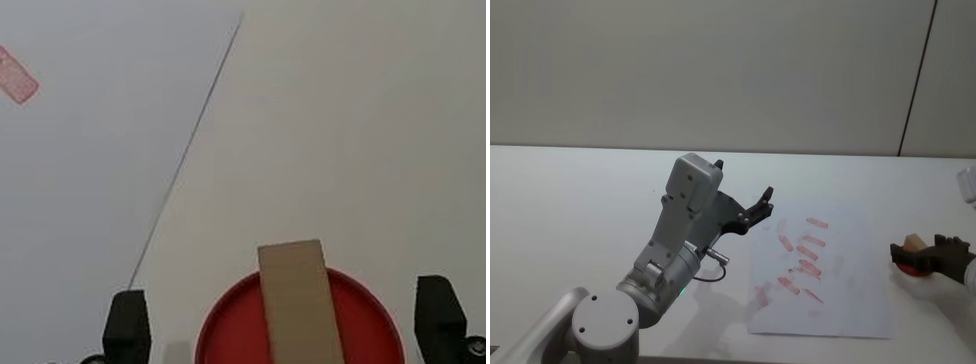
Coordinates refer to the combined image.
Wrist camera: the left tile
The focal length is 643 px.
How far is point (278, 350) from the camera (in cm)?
16.2
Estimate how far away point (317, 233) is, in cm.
22.7
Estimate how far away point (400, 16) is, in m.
0.27
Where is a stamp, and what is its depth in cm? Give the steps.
Location: (296, 332)
Edges: (270, 341), (339, 331)
Apparent size = sqrt((339 - 270)^2 + (341 - 331)^2) = 70 px
Physical size ≈ 1.8 cm
Depth = focal length * physical size / apparent size = 643 * 1.8 / 70 = 16.5 cm
